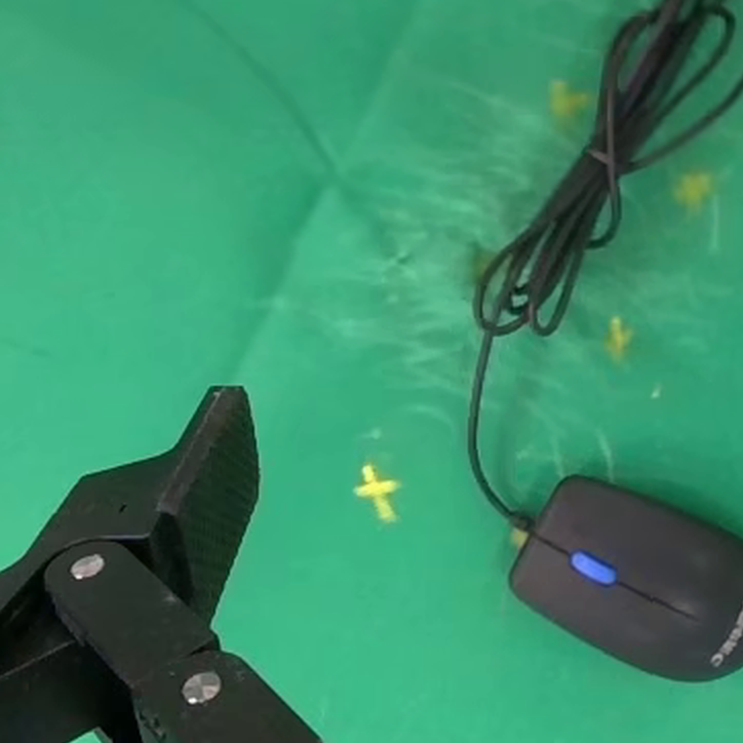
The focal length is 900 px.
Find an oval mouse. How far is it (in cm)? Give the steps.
Location: (647, 579)
Edges: (603, 652), (676, 507)
Apparent span = √((676 − 603)² + (652 − 507)²) = 162 px
Real span ≈ 5.7 cm
Depth = focal length × real span ÷ apparent span = 900 × 5.7 ÷ 162 = 31.7 cm
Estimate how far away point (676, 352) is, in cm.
32.1
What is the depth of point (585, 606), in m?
0.310
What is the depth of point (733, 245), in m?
0.316
